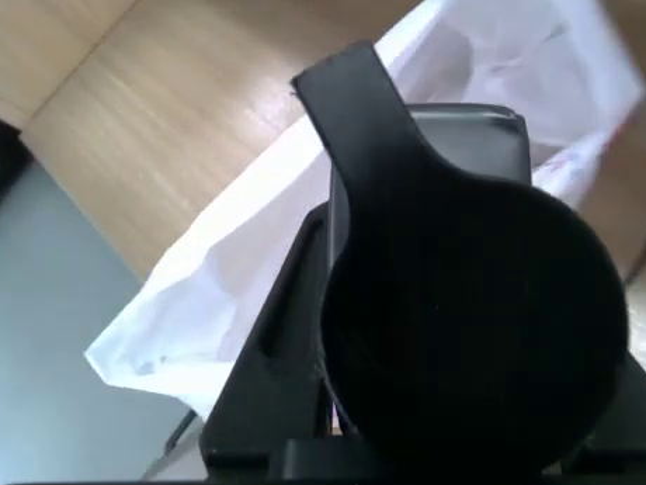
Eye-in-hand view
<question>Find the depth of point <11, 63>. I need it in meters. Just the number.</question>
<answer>0.540</answer>
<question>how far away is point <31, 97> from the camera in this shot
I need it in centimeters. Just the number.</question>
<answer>57.2</answer>
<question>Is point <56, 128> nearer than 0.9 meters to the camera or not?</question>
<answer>Yes.</answer>
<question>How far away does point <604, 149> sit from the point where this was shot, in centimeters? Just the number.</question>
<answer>33.0</answer>
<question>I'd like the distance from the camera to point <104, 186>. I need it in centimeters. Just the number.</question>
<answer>48.5</answer>
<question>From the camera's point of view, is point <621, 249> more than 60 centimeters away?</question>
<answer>No.</answer>
